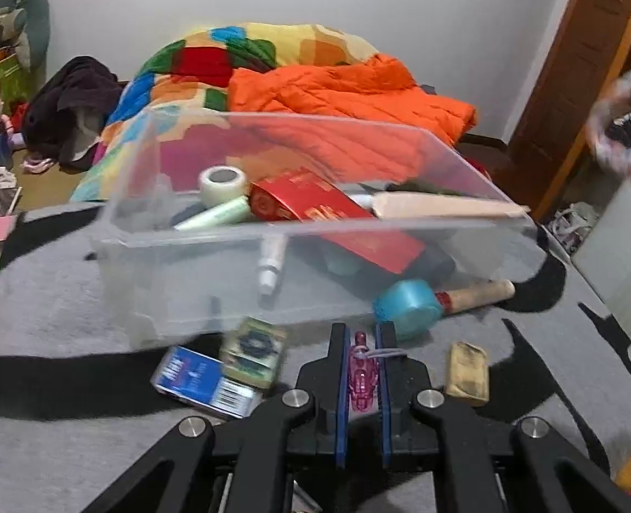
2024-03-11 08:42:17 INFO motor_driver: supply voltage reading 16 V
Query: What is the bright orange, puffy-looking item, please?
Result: It looks like a quilted cover or padded jacket.
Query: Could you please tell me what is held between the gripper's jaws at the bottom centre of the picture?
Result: A small translucent pink figure
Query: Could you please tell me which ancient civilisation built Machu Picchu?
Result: Machu Picchu was built by the Inca civilisation.
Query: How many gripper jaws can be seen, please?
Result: Two jaws
Query: What's the camera's distance to the beige tube located at 447,208? Answer in cm.
Result: Close to 21.6 cm.
Query: Give me the range from the camera to the blue-and-white card pack located at 203,382. Answer in cm.
Result: The blue-and-white card pack located at 203,382 sits about 15.1 cm away.
Query: Find the distance between the small green patterned box located at 254,349 and the camera. Answer in cm.
Result: It's 16.2 cm away.
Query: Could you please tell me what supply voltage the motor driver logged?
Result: The motor driver logged a supply voltage of 16 V.
